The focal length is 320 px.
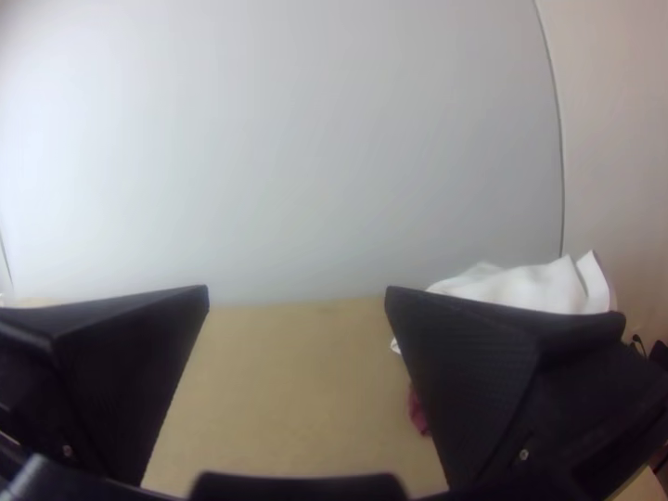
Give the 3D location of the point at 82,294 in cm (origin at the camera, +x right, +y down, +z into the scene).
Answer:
(-72.7, 15.6, 71.6)

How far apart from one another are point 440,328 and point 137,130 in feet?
2.435

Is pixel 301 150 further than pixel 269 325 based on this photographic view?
Yes

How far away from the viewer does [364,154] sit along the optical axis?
1.994 ft

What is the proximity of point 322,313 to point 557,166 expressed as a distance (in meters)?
0.644

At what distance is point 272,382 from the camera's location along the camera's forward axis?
37.5 centimetres

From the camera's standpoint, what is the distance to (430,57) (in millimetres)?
545

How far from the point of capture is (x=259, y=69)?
0.551 meters

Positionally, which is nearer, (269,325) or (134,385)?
(134,385)

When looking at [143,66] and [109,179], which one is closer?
[143,66]

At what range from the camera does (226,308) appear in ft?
1.923

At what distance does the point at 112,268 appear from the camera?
2.255 feet

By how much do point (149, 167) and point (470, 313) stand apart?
2.374 ft

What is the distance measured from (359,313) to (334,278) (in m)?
0.171

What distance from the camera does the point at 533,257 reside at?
0.684 m

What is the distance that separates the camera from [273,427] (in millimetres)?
301

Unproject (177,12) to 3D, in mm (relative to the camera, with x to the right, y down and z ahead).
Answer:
(-341, -529, 501)

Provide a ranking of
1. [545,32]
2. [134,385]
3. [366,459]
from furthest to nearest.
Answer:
[545,32] → [366,459] → [134,385]

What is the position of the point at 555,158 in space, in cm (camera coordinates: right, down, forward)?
(54.4, -20.0, 61.2)

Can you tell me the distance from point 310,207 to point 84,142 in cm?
60.2

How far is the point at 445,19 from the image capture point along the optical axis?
1.688 ft

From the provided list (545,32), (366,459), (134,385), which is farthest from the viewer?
(545,32)

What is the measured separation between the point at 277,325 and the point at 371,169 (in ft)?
1.134
